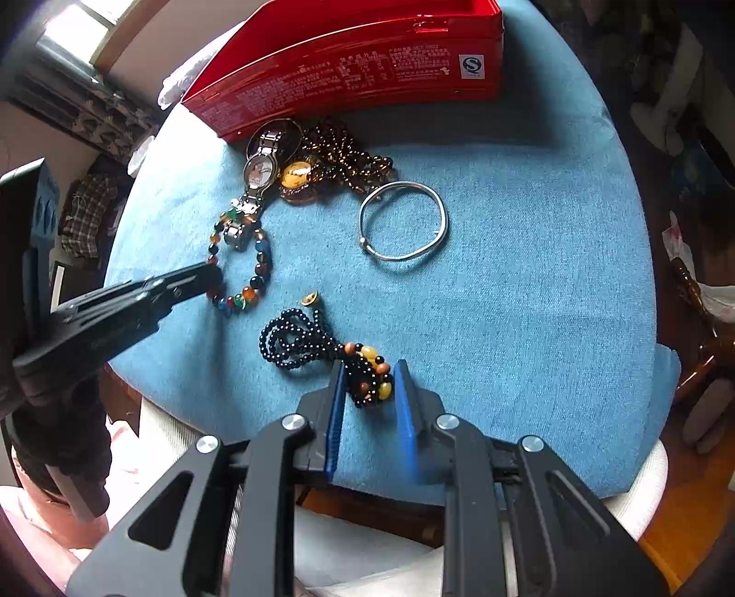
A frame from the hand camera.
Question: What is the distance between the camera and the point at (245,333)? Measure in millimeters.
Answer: About 160mm from the camera.

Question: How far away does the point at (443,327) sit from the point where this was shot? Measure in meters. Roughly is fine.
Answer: About 0.12m.

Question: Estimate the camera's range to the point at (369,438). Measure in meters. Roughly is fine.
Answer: Somewhere near 0.12m.

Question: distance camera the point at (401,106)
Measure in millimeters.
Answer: It's roughly 157mm from the lens.

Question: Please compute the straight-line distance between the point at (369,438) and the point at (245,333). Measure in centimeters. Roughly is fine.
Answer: The distance is about 10cm.

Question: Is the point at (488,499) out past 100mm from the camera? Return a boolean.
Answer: False

